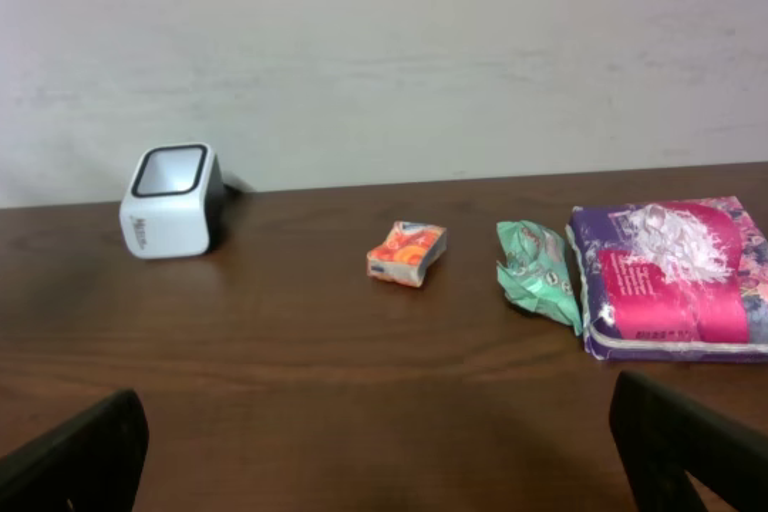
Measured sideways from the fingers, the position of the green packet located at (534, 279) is one hundred twenty-six millimetres to the right.
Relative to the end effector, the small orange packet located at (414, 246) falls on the right.
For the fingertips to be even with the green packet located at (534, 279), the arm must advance two hundred forty-two millimetres.
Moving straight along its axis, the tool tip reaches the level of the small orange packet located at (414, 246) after three hundred five millimetres.
